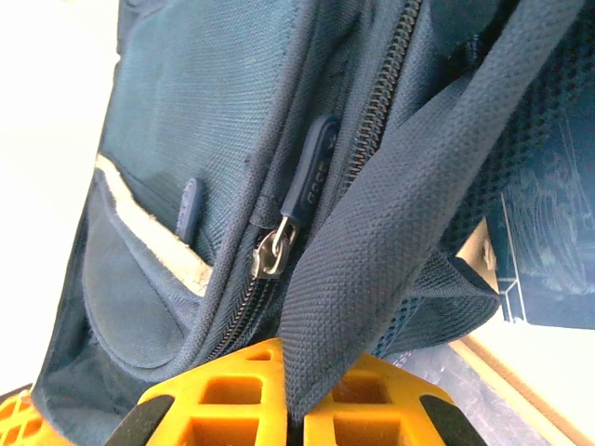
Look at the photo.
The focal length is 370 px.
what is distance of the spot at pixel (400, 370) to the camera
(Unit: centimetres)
About 7.3 cm.

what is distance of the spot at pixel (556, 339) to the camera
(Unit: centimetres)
About 14.7 cm.

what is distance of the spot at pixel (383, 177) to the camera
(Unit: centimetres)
About 6.8 cm.

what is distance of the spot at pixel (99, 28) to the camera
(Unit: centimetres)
About 49.1 cm.

